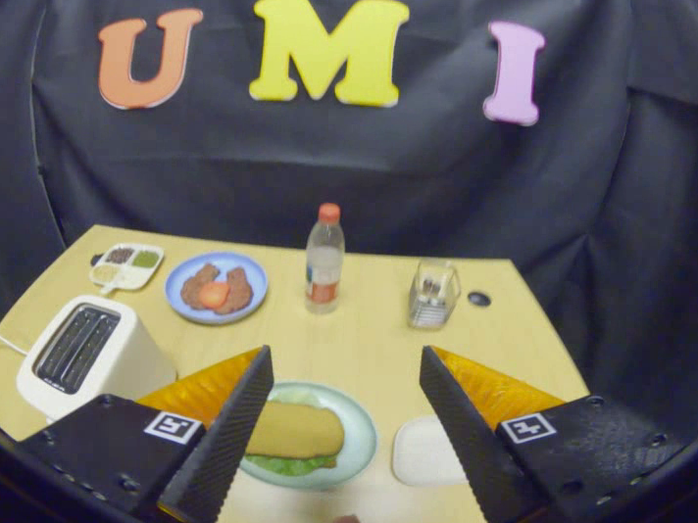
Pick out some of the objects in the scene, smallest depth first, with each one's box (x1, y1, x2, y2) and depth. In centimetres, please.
- plastic bottle: [306, 203, 345, 313]; 48.1 cm
- white dish: [89, 243, 165, 291]; 50.2 cm
- brown fried food: [214, 267, 253, 315]; 53.6 cm
- orange letter: [98, 9, 203, 109]; 56.1 cm
- blue plate: [165, 252, 268, 325]; 62.0 cm

